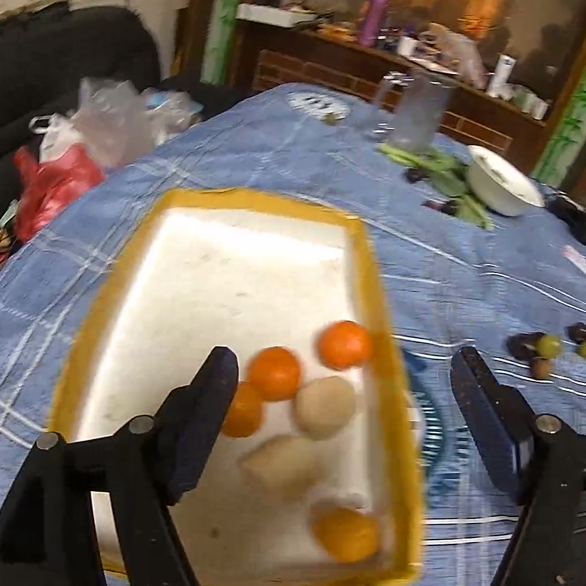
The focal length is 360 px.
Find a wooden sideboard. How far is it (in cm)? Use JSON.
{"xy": [271, 56], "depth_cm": 115.0}
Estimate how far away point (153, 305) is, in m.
0.234
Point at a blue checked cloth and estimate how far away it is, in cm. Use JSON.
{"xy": [460, 283], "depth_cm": 36.8}
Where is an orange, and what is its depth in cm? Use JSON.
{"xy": [274, 372], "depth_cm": 20.3}
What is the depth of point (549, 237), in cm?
53.7
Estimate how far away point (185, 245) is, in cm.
28.7
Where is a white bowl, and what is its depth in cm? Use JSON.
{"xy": [496, 181], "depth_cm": 48.3}
